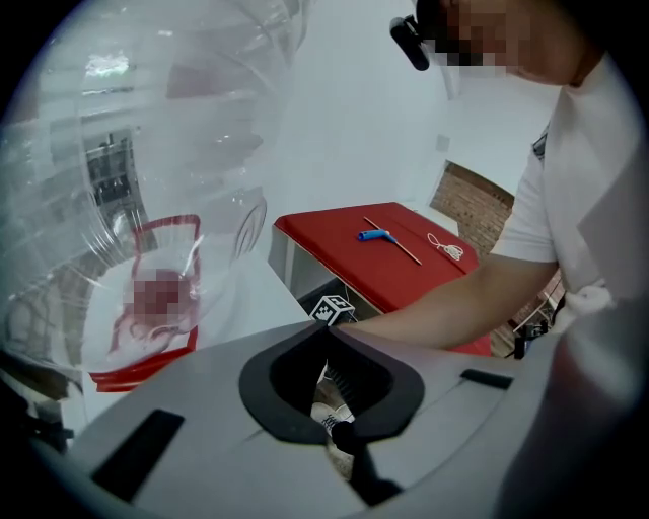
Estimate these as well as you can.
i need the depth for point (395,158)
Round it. I'd say 85 cm.
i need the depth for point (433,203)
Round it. I'd say 170 cm.
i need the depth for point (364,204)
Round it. I'd say 89 cm.
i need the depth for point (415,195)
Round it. I'd say 142 cm.
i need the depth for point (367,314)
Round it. I'd say 112 cm.
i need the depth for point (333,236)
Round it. I'd say 53 cm.
